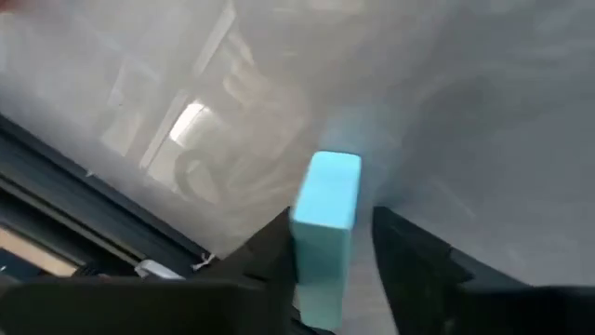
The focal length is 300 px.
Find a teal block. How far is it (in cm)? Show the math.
Pixel: (323, 212)
Edges: (293, 235), (350, 243)
Span in pixels = √((350 − 293)² + (243 − 235)²) = 58 px
Physical span ≈ 1.4 cm
Depth = focal length × physical span / span in pixels = 300 × 1.4 / 58 = 7.2 cm
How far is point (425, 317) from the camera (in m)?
0.07
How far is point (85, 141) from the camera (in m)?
0.12
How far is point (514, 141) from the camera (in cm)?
7.7
